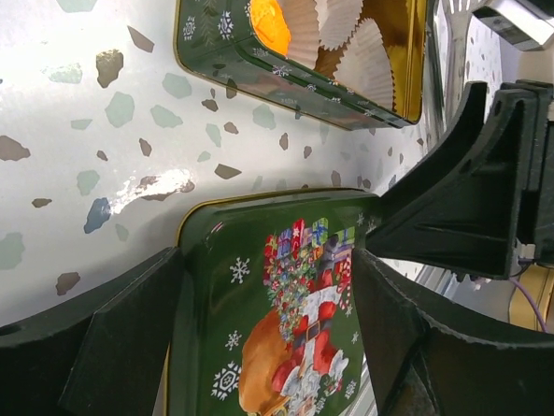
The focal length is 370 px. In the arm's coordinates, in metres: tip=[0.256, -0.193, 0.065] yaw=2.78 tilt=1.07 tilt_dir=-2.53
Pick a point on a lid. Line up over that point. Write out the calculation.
Lid: at (280, 322)
Going straight down, the gripper lands at: (239, 249)
Gap right in the image ≈ 0.032 m
Gap up in the image ≈ -0.043 m
Image right, in the arm's axes = (cos(yaw), sin(yaw)) = (cos(2.78), sin(2.78)) = (-0.935, 0.354)
Image up, in the arm's axes = (-sin(yaw), cos(yaw)) = (-0.354, -0.935)
Move = gap right × image right + gap up × image up = 0.032 × (-0.935, 0.354) + (-0.043) × (-0.354, -0.935) = (-0.015, 0.052) m
Goal = tip + move = (0.256, -0.193) + (-0.015, 0.052) = (0.241, -0.141) m
Distance to move = √((-0.015)² + 0.052²) = 0.054 m
Lined up before the move (within 0.02 m)? 0.054 ≥ 0.02, so no
